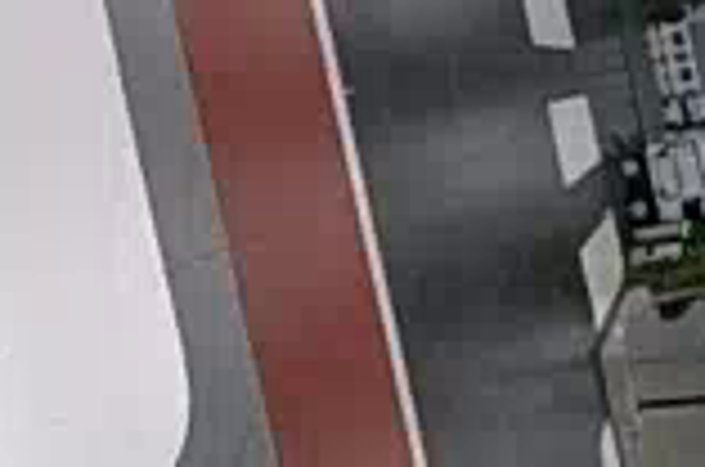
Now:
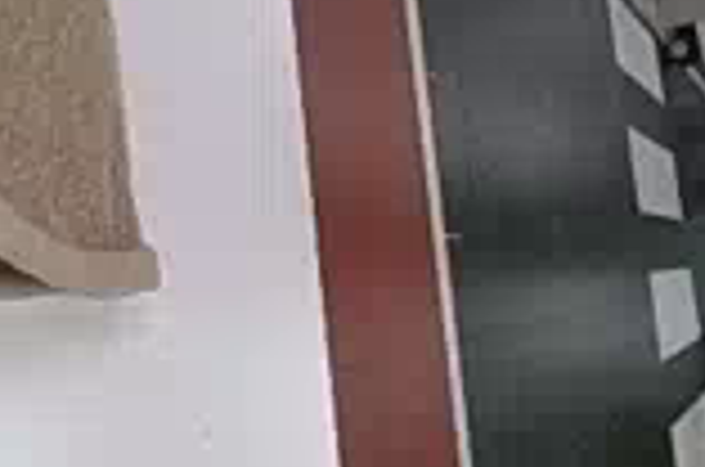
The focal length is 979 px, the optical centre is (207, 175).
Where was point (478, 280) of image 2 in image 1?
[378, 133]
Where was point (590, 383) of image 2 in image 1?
[499, 218]
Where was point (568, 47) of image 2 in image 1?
out of view
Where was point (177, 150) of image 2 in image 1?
out of view
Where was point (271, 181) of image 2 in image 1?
[49, 43]
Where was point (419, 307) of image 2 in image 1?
[324, 166]
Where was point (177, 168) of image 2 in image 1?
out of view
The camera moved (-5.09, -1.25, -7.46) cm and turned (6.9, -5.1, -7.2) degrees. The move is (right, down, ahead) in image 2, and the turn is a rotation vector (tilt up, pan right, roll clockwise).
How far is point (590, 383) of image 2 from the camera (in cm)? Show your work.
In image 1: (499, 218)
Lens distortion: small
With the camera's turn undone = (499, 218) rotated by (-6.9, 5.1, 7.2) degrees = (586, 384)
Disparity in x = 586 − 590 = -4 px, too small to triangulate
Depth ≈ 433.3 cm
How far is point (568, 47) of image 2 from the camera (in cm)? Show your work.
In image 1: out of view, so can't triangulate
Depth ≈ 502.9 cm
